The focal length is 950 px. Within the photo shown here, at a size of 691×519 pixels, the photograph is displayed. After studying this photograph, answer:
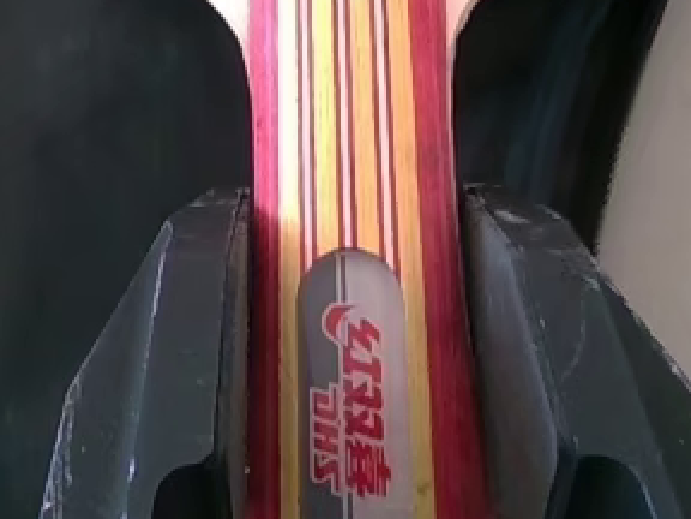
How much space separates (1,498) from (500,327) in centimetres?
9.9

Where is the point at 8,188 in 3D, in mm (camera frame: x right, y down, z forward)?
(-60, -12, 164)

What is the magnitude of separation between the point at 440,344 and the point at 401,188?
18 millimetres

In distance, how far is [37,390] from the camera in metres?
0.16

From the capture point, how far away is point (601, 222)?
14.4 cm

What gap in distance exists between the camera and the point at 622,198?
146 mm

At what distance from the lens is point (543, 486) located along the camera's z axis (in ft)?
0.27

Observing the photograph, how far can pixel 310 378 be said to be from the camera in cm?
10.5

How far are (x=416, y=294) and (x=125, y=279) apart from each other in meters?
0.07

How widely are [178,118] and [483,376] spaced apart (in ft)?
0.25

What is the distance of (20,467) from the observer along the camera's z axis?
6.19 inches

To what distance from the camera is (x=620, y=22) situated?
0.476 ft

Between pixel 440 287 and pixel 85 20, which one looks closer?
pixel 440 287

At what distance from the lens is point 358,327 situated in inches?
4.14

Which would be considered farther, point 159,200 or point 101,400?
point 159,200

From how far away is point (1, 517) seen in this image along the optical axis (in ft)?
0.52

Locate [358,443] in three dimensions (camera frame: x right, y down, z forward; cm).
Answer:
(0.1, 1.9, 10.4)

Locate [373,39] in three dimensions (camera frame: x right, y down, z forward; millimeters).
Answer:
(3, -25, 108)

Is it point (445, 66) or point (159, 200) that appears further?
point (159, 200)

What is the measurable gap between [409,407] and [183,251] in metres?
0.03
